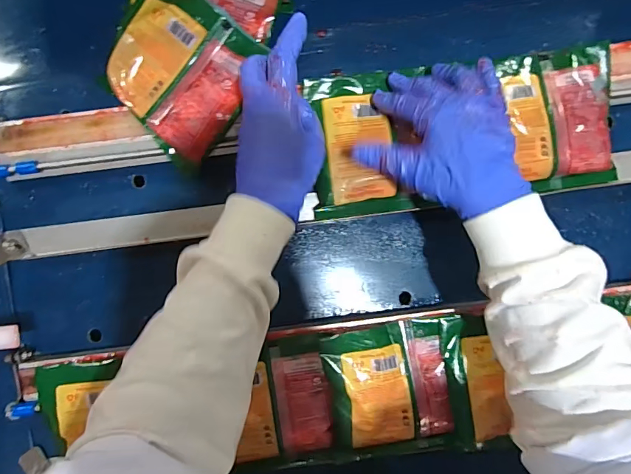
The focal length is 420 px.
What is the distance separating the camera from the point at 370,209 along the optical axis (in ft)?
1.40

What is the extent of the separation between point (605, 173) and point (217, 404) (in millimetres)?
426

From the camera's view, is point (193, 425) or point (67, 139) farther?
point (67, 139)

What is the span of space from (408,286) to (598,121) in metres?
0.24

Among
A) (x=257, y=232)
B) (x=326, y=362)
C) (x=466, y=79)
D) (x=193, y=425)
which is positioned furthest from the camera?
(x=326, y=362)

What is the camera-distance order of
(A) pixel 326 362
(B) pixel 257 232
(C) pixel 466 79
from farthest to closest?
(A) pixel 326 362, (C) pixel 466 79, (B) pixel 257 232

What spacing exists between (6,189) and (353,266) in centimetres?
36.4

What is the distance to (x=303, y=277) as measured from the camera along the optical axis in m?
0.44

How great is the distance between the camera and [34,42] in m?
0.42

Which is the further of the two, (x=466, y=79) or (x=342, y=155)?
(x=342, y=155)

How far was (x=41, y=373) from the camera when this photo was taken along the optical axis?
37.6cm

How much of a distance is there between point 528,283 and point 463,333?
0.387 feet

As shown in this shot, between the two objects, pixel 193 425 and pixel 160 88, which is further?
pixel 160 88

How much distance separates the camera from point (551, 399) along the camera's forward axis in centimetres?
31.3

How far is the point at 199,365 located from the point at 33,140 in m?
0.29

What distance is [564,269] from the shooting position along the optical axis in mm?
313

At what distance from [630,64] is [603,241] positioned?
0.570 feet

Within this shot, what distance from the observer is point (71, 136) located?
1.283 ft

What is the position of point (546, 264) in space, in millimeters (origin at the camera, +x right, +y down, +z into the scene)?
(163, 20, 310)

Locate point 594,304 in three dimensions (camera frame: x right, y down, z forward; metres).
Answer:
(0.197, 0.049, 0.312)

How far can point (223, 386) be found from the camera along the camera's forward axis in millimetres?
294

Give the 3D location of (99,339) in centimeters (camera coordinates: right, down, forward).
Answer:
(-22.4, 10.7, 41.0)

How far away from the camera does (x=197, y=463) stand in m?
0.27
